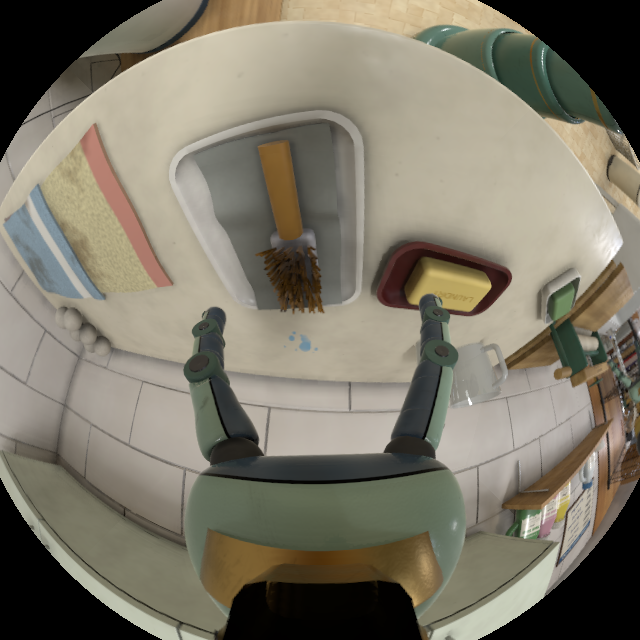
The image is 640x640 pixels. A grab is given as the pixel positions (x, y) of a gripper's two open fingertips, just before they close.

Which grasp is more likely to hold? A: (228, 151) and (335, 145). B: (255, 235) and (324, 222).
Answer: B

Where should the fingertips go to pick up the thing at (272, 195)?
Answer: [[255, 242], [330, 234]]

